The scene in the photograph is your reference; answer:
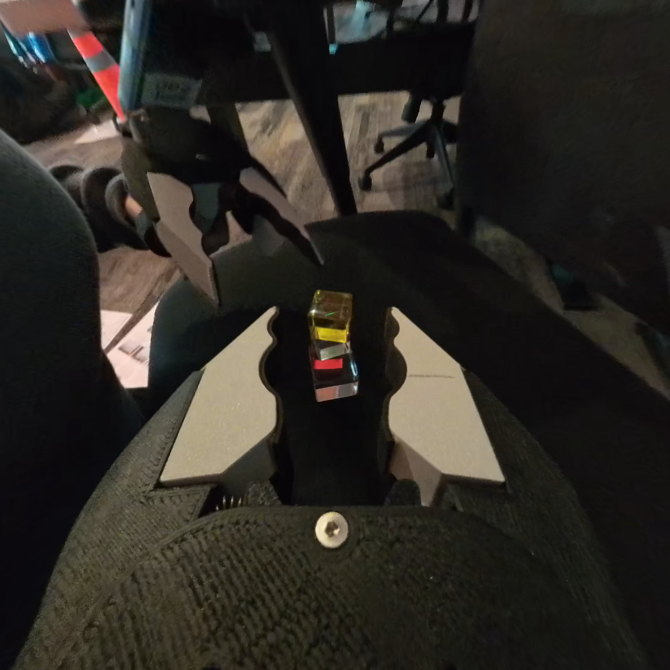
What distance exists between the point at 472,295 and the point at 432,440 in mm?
308

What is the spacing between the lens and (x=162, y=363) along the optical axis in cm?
31.5

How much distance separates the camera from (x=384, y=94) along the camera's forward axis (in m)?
2.091

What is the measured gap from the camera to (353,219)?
0.408 metres

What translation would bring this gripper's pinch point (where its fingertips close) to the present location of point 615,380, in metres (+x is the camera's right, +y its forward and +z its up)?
(0.259, 0.106, -0.055)

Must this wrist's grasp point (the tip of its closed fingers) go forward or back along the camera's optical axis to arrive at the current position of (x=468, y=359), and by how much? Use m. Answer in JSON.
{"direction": "forward", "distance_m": 0.127}

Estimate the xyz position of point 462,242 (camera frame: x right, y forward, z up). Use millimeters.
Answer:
(178, 392, 130)

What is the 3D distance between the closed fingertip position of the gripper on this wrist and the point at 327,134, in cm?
28.5

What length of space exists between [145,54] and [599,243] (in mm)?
400

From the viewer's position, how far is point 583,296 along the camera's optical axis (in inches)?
33.10

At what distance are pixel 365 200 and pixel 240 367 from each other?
1.352m

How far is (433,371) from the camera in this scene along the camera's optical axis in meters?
0.092

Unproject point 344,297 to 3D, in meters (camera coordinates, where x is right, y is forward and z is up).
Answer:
(0.007, 0.188, 0.025)

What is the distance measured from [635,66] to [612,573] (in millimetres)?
352

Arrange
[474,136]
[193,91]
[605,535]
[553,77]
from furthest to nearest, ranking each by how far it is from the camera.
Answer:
[474,136] > [553,77] > [193,91] > [605,535]

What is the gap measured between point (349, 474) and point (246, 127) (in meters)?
2.434

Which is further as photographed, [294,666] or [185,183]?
[185,183]

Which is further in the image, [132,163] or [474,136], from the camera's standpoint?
[474,136]

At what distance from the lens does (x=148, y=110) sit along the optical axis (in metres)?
0.207

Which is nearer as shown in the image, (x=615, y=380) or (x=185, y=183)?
(x=185, y=183)

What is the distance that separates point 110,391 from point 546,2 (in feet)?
1.643

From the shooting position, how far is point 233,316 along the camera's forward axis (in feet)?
1.089

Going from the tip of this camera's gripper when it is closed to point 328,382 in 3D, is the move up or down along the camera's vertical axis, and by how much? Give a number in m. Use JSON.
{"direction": "down", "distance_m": 0.053}

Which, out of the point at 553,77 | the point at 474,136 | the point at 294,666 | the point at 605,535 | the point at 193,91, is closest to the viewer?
the point at 294,666

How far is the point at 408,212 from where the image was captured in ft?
1.386

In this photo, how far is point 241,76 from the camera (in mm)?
430

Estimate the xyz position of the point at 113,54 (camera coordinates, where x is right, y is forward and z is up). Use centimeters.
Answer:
(-107.2, 136.1, 135.9)
